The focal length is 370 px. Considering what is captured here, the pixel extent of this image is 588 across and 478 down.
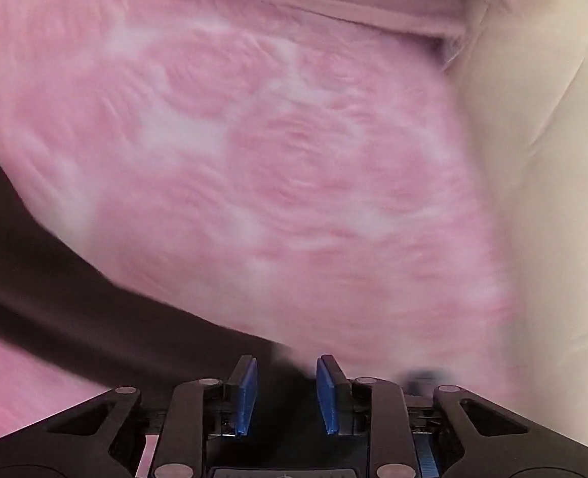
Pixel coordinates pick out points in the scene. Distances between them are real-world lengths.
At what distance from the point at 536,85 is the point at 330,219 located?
324mm

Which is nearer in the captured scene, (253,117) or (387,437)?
(387,437)

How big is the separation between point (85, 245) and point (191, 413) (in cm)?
19.6

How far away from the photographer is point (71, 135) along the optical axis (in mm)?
249

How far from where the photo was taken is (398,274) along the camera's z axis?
309 mm

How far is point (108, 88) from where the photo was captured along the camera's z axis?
0.903 feet

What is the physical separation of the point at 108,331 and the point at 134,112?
0.175 meters

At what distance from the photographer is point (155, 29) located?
317mm

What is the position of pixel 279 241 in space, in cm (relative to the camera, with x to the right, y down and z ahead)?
(-1.1, 0.2, 28.1)

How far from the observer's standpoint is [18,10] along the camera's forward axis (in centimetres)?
26.3

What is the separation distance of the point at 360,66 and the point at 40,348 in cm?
41.3

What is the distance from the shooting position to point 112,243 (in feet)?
0.769

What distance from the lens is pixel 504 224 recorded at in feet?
1.260

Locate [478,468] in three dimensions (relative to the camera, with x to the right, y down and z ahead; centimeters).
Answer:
(3.3, 3.9, 5.1)

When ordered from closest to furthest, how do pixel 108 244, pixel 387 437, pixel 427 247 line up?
1. pixel 387 437
2. pixel 108 244
3. pixel 427 247

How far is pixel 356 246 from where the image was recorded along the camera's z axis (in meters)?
0.303

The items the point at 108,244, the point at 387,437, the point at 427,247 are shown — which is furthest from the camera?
the point at 427,247

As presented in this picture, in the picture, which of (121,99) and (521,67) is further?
(521,67)

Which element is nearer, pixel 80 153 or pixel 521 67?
pixel 80 153

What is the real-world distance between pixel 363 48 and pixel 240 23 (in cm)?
15.3

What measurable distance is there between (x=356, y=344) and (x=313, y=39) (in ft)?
1.087

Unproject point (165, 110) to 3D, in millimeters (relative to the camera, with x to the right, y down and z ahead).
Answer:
(-105, -109, 288)

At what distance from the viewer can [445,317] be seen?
1.023ft
